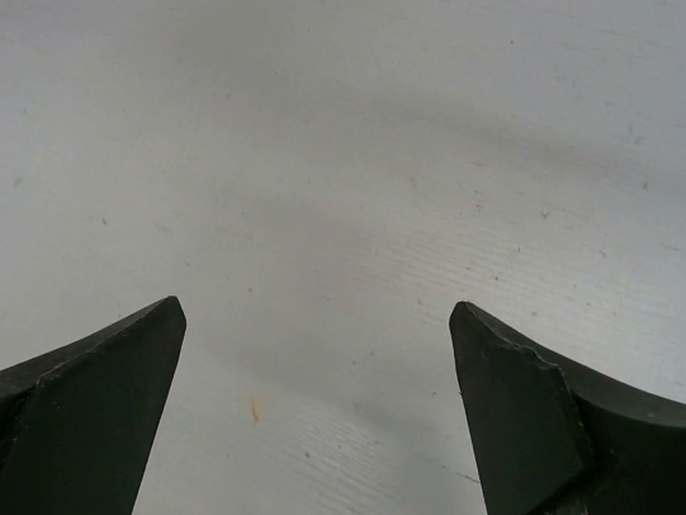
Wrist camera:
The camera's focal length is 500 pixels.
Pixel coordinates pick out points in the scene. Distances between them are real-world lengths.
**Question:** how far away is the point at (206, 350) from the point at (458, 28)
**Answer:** approx. 0.214 meters

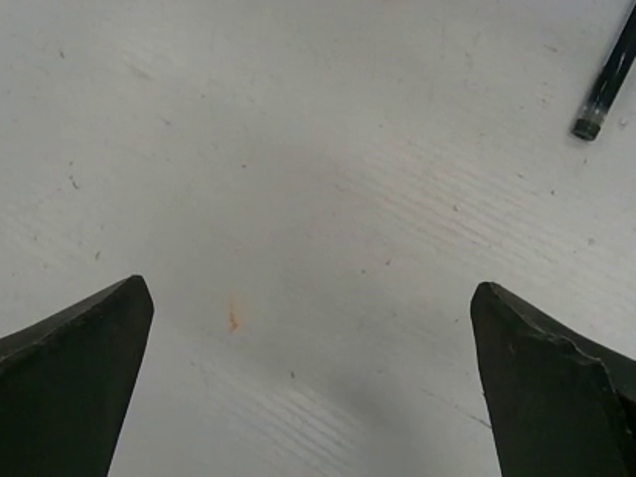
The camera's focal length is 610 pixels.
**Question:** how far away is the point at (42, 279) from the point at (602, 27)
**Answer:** approx. 0.252 meters

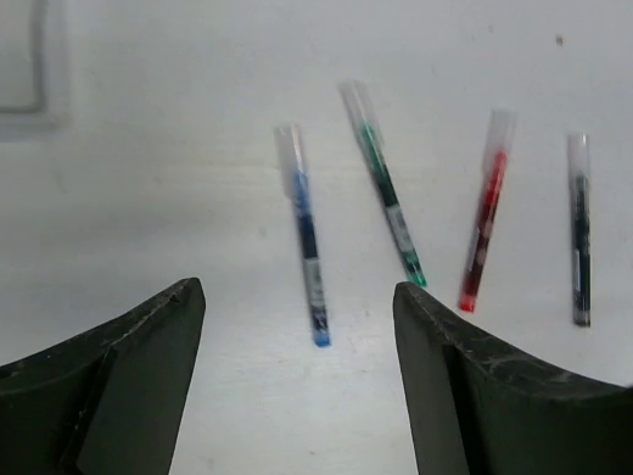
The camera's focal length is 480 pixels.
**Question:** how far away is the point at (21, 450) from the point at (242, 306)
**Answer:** approx. 0.242 meters

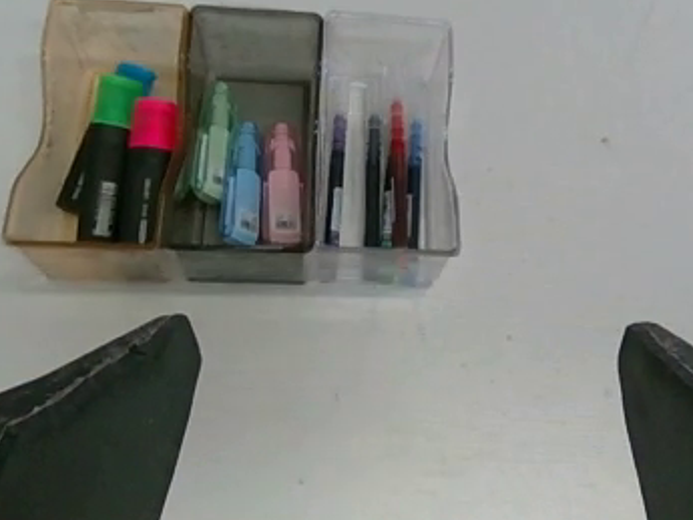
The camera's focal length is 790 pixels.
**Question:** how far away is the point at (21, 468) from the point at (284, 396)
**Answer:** approx. 0.377 meters

